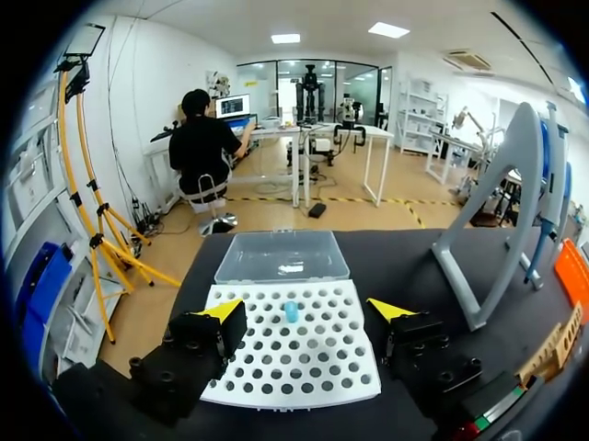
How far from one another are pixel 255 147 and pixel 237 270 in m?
3.97

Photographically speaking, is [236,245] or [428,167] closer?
[236,245]

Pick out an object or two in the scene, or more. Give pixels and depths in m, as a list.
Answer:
- white perforated tip box (294, 344): 0.126 m

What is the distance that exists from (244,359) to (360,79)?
19.853 feet

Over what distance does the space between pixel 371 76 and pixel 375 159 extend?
3.24m

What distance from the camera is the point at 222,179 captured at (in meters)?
1.30

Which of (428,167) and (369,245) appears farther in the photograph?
(428,167)

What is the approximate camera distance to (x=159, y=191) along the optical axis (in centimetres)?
169.8

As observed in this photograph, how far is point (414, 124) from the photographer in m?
3.40

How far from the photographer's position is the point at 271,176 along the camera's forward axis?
2036 millimetres

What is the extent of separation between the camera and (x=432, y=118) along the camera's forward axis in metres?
3.21

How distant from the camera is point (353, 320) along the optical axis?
138 millimetres

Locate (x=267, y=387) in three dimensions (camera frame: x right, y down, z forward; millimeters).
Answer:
(-25, 105, 97)

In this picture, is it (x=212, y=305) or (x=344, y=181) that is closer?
(x=212, y=305)

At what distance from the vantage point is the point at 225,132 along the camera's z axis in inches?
43.85

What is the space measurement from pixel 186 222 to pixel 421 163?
393.4 centimetres

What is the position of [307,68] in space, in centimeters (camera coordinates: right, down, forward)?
(4.8, -238.7, 214.6)

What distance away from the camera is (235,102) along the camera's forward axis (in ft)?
4.80
